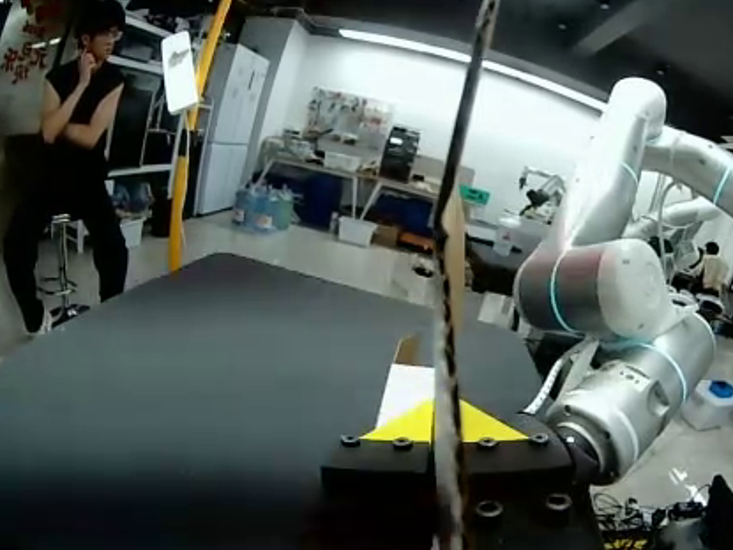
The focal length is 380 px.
Q: How far do you reckon the spot at pixel x=730, y=114 is from the spot at pixel x=311, y=379? [m] Answer in JSON.
A: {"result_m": 6.26}
Q: Please tell me the depth of the spot at pixel x=627, y=62 as seen from the camera. [m] Answer in JSON.
A: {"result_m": 3.43}
Q: How far does the camera sit from the spot at pixel x=269, y=515? [m] Answer in JSON.
A: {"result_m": 0.25}
Q: Q: distance between the spot at pixel x=559, y=191 and the spot at pixel x=173, y=22? [m] Answer in JSON.
A: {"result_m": 3.41}
Q: What's the distance to the spot at pixel x=730, y=114 from the camera position? [m] Answer in JSON.
A: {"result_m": 3.02}
Q: How far off is the spot at pixel x=631, y=418 from whoever took this picture? [m] Answer in JSON.
A: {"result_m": 0.23}
